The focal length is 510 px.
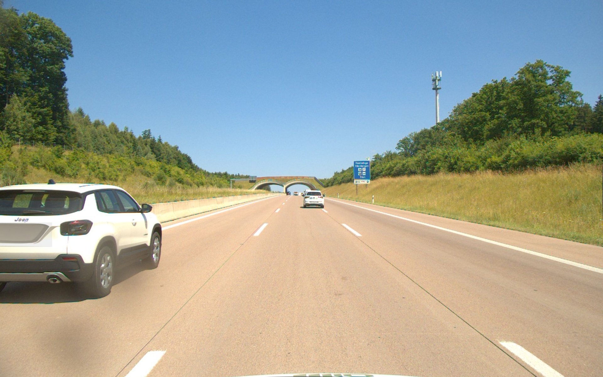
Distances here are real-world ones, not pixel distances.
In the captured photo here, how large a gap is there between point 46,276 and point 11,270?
600 millimetres

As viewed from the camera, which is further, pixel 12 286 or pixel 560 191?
pixel 560 191

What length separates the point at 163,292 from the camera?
295 inches

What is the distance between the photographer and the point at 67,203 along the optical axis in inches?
239

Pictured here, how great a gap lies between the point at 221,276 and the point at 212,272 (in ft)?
1.92

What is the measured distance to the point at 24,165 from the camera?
64817mm

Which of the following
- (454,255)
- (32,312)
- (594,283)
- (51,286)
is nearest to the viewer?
(32,312)

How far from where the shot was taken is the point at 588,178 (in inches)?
1047

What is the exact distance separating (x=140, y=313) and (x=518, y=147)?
4739 centimetres

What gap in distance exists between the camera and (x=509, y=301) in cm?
701

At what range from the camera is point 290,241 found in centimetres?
1483

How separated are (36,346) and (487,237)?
47.3 feet

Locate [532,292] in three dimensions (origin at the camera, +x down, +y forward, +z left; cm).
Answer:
(155, 773, -344)

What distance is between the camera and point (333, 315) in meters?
6.12

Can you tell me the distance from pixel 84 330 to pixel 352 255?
285 inches

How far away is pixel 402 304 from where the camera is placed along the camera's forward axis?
6.76 m

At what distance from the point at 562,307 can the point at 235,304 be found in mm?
4369

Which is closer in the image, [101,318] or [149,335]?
[149,335]

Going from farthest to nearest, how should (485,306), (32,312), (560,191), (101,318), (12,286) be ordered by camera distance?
(560,191), (485,306), (101,318), (32,312), (12,286)

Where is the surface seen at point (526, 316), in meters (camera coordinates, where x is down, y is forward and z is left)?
(1.53, 6.21, -2.70)

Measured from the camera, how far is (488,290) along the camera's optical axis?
25.6 feet

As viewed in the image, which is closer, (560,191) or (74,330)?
(74,330)

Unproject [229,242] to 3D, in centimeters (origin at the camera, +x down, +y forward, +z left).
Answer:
(155, 1453, 221)
